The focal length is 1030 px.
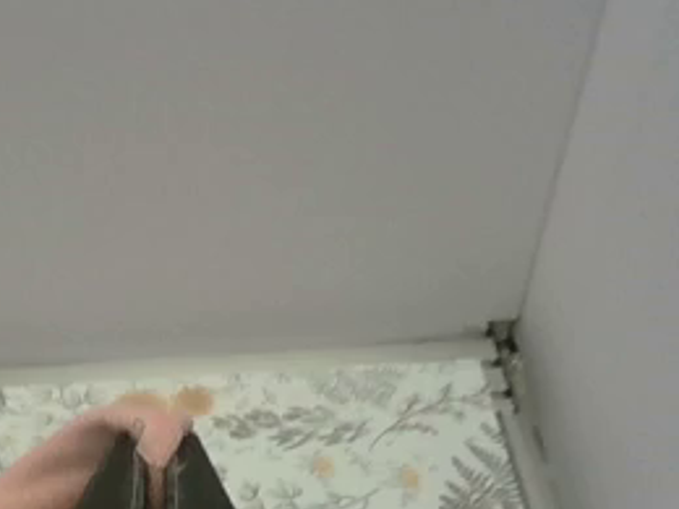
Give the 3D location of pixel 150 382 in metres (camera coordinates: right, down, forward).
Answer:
(-0.139, 0.094, 0.742)

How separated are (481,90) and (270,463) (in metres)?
0.28

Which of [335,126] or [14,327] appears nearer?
[335,126]

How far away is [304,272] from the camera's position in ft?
2.43

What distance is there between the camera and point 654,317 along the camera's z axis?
0.59 metres

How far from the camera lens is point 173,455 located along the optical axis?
0.13 metres

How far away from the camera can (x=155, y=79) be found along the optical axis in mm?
610

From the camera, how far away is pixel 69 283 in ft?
2.33

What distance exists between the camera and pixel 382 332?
0.80 metres

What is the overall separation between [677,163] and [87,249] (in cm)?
36.9

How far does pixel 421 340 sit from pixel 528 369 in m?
0.08

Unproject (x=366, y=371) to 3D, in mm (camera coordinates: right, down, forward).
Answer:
(18, 87, 762)

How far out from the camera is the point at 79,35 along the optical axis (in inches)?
22.85

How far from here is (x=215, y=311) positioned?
75.3cm

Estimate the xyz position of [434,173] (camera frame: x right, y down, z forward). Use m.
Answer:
(0.060, -0.052, 0.699)

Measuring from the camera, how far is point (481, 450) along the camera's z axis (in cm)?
71.7

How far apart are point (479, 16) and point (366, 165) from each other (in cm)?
11.8

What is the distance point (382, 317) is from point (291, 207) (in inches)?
5.32

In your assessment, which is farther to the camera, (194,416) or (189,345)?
(189,345)

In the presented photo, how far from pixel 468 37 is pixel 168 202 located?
213 millimetres

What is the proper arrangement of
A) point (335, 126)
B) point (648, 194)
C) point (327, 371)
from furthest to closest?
point (327, 371), point (335, 126), point (648, 194)

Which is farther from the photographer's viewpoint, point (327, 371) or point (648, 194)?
point (327, 371)

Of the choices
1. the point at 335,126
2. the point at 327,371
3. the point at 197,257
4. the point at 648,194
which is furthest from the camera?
the point at 327,371
